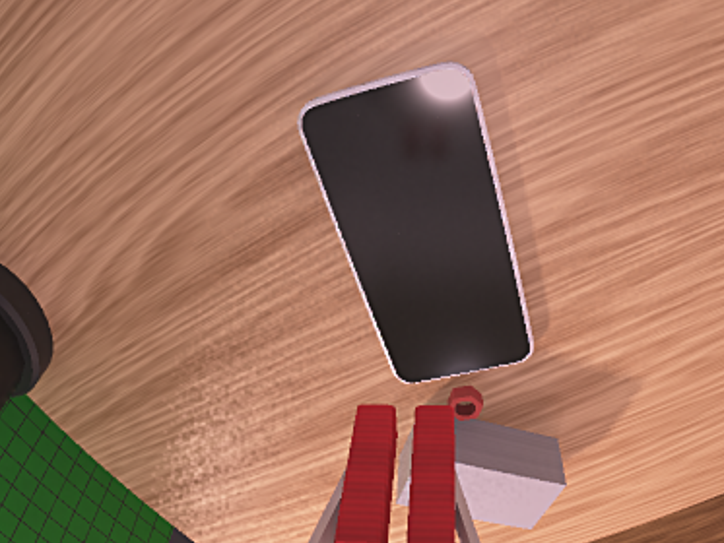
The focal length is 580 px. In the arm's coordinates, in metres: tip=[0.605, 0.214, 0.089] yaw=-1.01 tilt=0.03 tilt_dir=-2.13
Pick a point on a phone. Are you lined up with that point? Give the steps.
Phone: pixel (422, 220)
Where the gripper would land: (419, 231)
Error right in the picture: about 0.001 m
Error up in the picture: about 0.005 m
Picture right, in the arm's axes = (cos(yaw), sin(yaw)) = (cos(-1.01), sin(-1.01)) = (0.532, -0.847)
Picture up, in the arm's axes = (-sin(yaw), cos(yaw)) = (0.847, 0.532)
Move = error right * picture right + error up * picture up = 0.001 * (0.532, -0.847) + 0.005 * (0.847, 0.532) = (0.005, 0.002) m
Target = tip + move = (0.605, 0.214) + (0.005, 0.002) = (0.610, 0.216) m
Length of the move = sqrt(0.005^2 + 0.002^2) = 0.005 m
Lined up (within 0.02 m)? 0.005 < 0.02, so yes
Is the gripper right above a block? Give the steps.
Block: pixel (497, 472)
Where the gripper would land: (419, 231)
Error right in the picture: about 0.038 m
Error up in the picture: about -0.118 m
Picture right, in the arm's axes = (cos(yaw), sin(yaw)) = (cos(-1.01), sin(-1.01)) = (0.532, -0.847)
Picture up, in the arm's axes = (-sin(yaw), cos(yaw)) = (0.847, 0.532)
Move = error right * picture right + error up * picture up = 0.038 * (0.532, -0.847) + (-0.118) * (0.847, 0.532) = (-0.080, -0.095) m
Target = tip + move = (0.605, 0.214) + (-0.080, -0.095) = (0.525, 0.119) m
Length of the move = sqrt((-0.080)^2 + (-0.095)^2) = 0.124 m
Lined up (within 0.02 m)? 0.124 >= 0.02, so no
